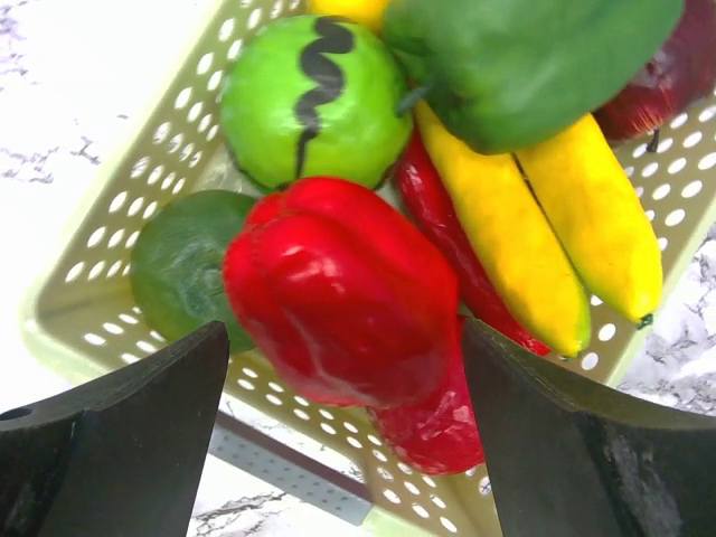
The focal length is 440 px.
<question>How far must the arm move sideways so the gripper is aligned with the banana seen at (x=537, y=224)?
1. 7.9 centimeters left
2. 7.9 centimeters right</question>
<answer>2</answer>
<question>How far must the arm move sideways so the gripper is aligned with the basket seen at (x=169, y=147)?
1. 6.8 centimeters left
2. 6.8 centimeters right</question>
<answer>1</answer>
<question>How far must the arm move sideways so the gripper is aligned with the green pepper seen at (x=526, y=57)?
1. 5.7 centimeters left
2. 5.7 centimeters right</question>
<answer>2</answer>
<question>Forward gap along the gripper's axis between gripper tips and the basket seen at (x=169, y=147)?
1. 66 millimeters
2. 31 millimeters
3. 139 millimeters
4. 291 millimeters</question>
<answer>1</answer>
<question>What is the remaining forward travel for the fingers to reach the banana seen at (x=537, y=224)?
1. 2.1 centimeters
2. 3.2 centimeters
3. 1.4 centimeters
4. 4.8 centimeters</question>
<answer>4</answer>
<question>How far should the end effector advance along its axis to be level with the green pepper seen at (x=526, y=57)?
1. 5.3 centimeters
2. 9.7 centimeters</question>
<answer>1</answer>
